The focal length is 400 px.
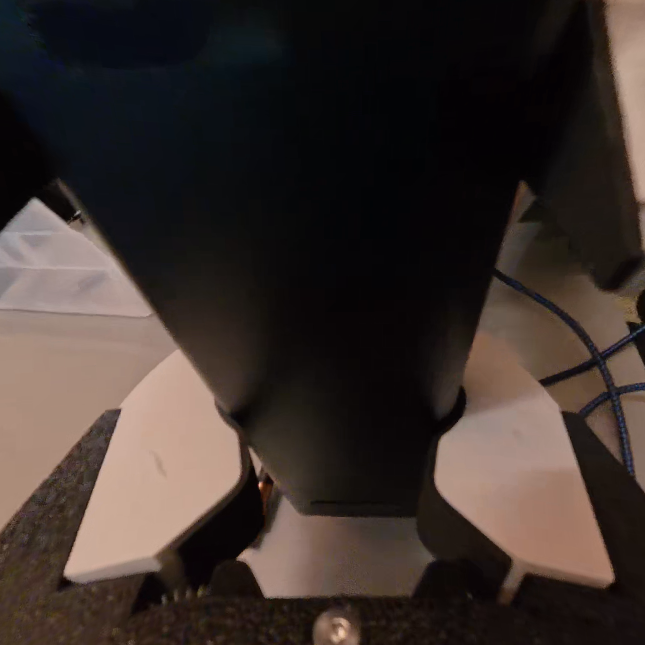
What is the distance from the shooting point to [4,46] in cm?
3.8

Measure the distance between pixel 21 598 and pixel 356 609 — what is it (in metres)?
0.047

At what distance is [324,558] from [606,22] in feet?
0.591

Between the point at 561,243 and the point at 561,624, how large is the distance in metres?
0.254

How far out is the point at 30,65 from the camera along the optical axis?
3.9cm

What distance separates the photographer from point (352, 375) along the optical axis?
0.073 meters

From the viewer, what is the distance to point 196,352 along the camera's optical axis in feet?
0.234

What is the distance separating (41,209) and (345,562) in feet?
0.703

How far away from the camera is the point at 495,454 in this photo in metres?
0.075

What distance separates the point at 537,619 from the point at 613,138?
59 millimetres

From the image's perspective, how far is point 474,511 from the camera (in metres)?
0.064

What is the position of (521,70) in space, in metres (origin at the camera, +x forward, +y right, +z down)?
(0.041, 0.020, -0.024)

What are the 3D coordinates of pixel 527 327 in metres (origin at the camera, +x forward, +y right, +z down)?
(0.217, 0.113, 0.004)

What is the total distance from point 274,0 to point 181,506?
6.8 centimetres

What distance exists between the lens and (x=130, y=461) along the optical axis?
0.248 ft

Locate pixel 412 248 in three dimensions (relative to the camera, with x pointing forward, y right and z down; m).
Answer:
(0.055, 0.012, -0.010)

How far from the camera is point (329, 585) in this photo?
6.11 inches

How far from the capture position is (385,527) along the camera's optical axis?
0.165m
